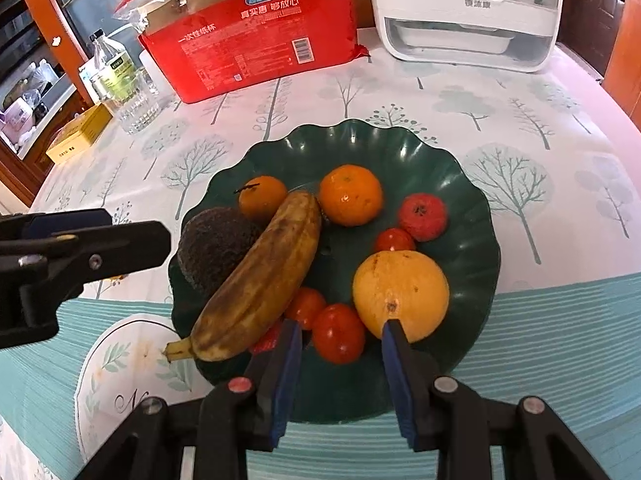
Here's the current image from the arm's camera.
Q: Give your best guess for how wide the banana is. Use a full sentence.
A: The physical width of the banana comes out to 1.4 inches.
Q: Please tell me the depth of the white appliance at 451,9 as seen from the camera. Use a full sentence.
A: The white appliance at 451,9 is at a depth of 9.9 inches.
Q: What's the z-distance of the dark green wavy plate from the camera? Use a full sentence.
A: The z-distance from the camera to the dark green wavy plate is 6.2 inches.
